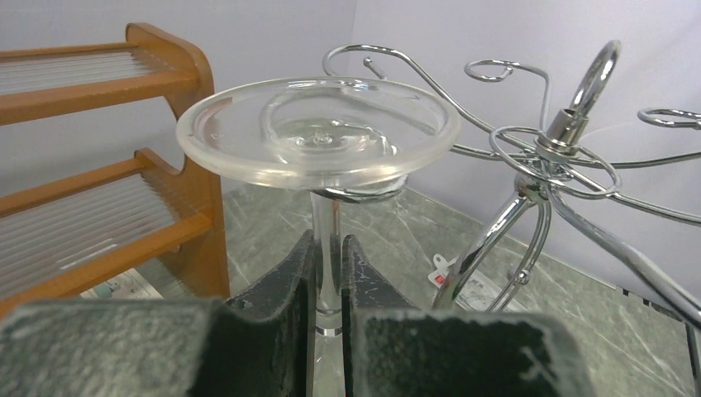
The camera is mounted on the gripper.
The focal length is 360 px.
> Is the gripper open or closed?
The gripper is closed around something thin.
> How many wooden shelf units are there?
One
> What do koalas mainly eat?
Eucalyptus leaves
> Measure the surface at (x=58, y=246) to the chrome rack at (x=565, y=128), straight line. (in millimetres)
427 millimetres
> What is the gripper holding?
It is holding a clear wine glass by its stem.
